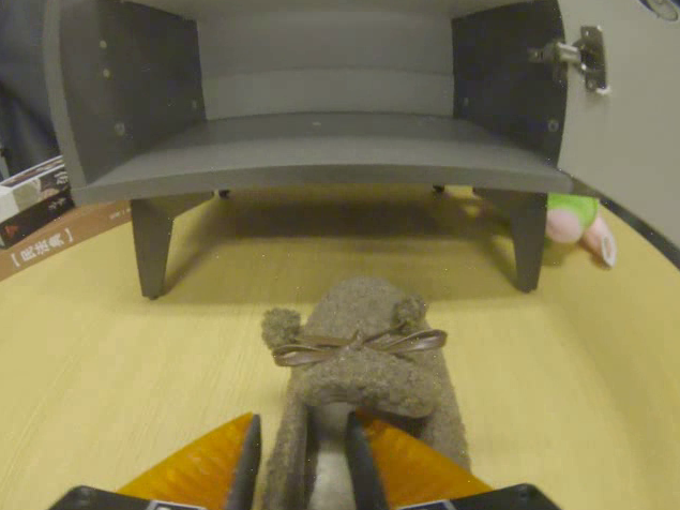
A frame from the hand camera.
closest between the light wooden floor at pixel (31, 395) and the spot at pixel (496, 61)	light wooden floor at pixel (31, 395)
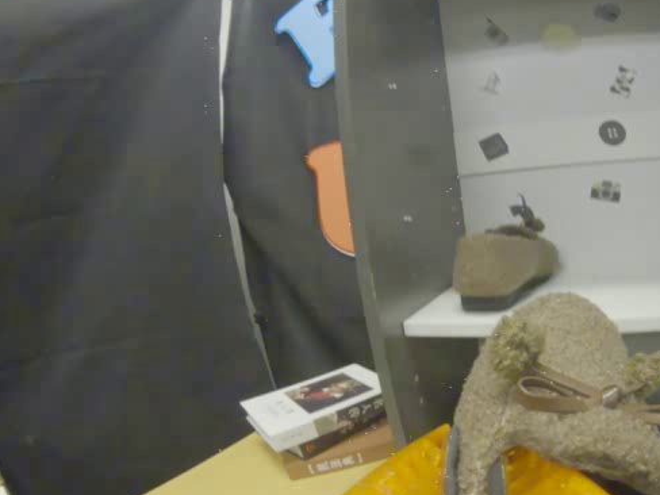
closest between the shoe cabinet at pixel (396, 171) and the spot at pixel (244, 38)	shoe cabinet at pixel (396, 171)
